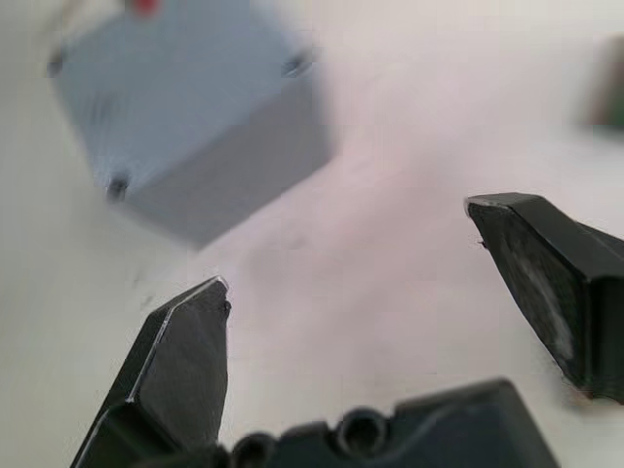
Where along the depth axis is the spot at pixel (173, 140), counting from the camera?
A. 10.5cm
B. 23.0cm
A.
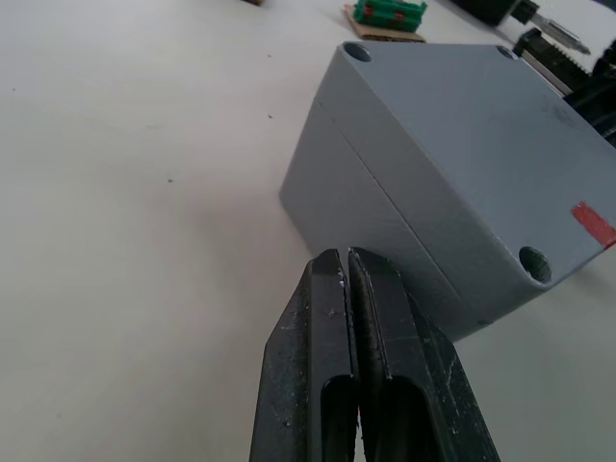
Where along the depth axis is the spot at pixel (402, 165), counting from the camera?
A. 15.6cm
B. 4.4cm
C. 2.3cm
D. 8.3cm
D.
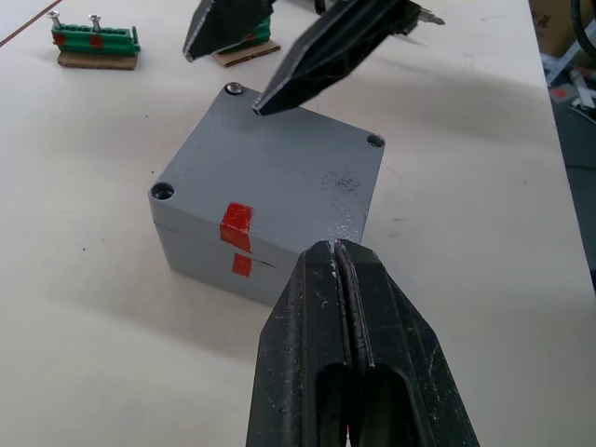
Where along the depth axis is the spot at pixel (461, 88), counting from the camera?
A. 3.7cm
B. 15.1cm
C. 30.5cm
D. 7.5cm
C.
